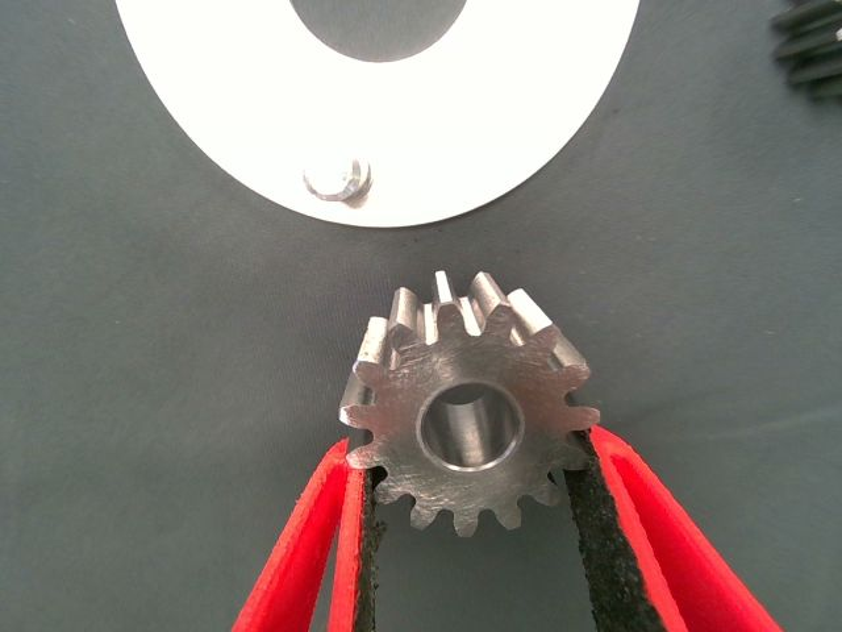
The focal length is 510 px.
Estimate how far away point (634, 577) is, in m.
0.07
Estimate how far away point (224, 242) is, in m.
0.15
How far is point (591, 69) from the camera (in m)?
0.14
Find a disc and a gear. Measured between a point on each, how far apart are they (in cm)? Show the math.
Disc: pixel (451, 124), depth ≈ 13.9 cm
Gear: pixel (422, 391), depth ≈ 7.9 cm
Difference in the image plane ≈ 6.6 cm
Depth difference = 13.9 − 7.9 = 6.0 cm
Total distance = √(difference in the image plane² + depth difference²) = √(6.6² + 6.0²) = 8.9 cm
